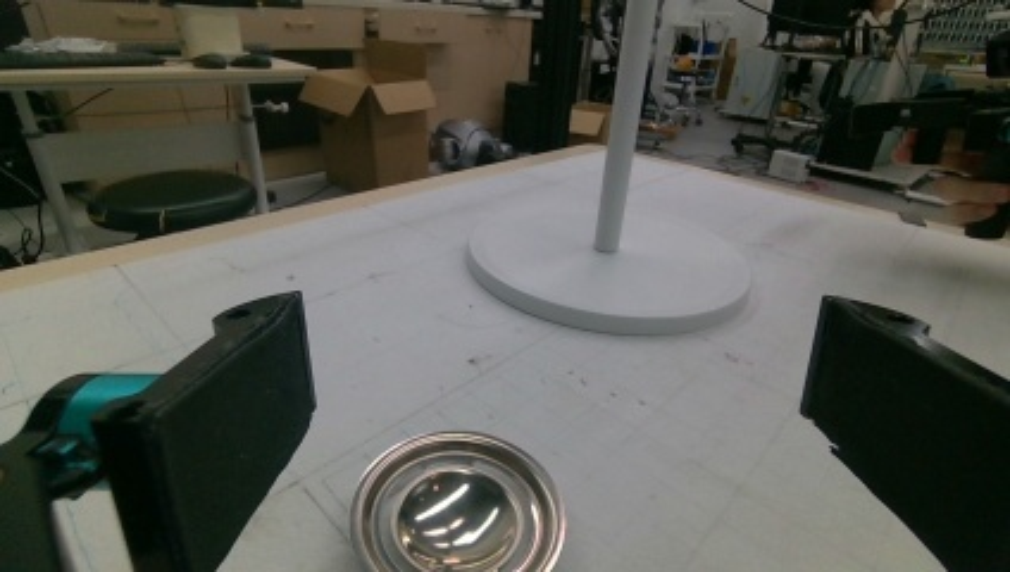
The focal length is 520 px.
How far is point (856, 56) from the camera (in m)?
3.033
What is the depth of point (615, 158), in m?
0.360
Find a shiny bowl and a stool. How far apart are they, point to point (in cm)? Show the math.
Shiny bowl: pixel (458, 511), depth ≈ 18.5 cm
Stool: pixel (158, 203), depth ≈ 102.0 cm
Offset across the image ≈ 71.5 cm
Depth offset = 102.0 − 18.5 = 83.5 cm
Total distance = √(offset across the image² + depth offset²) = √(71.5² + 83.5²) = 109.9 cm
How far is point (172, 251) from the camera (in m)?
0.376
